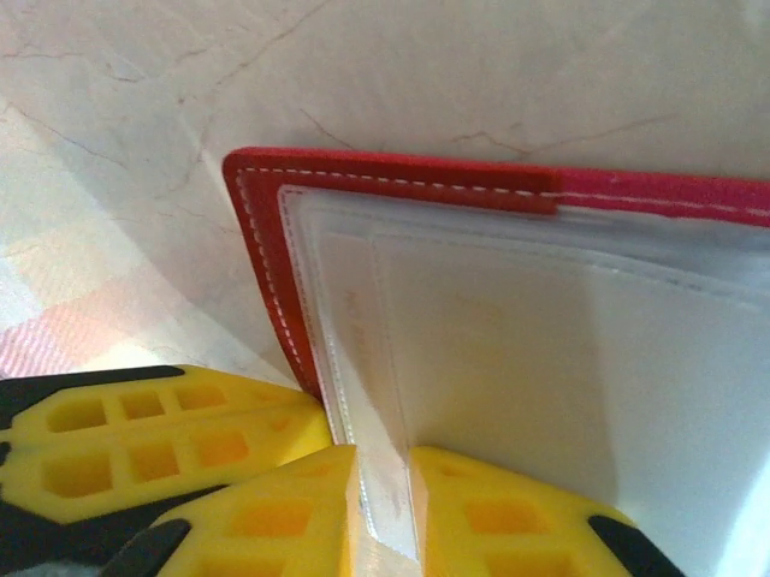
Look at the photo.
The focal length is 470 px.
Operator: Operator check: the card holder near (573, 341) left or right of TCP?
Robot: Right
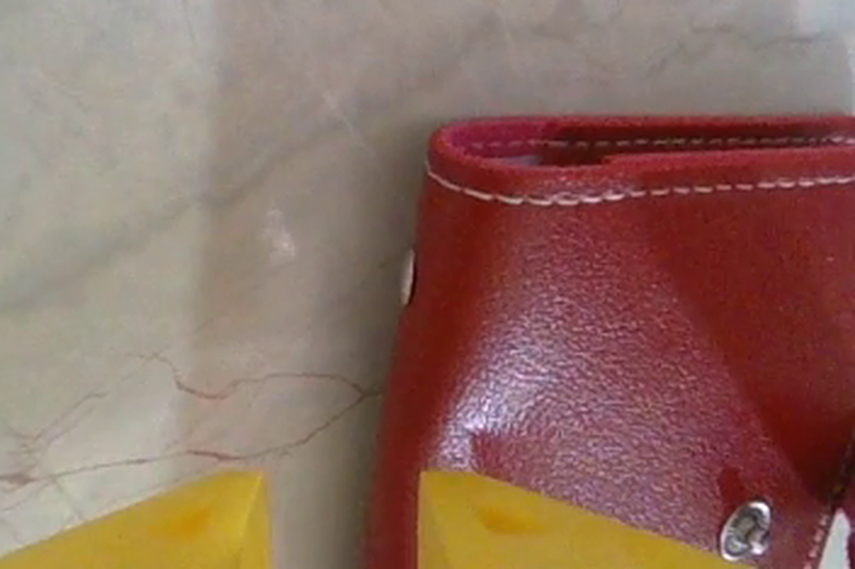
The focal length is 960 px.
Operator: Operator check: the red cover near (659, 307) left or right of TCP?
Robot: Right
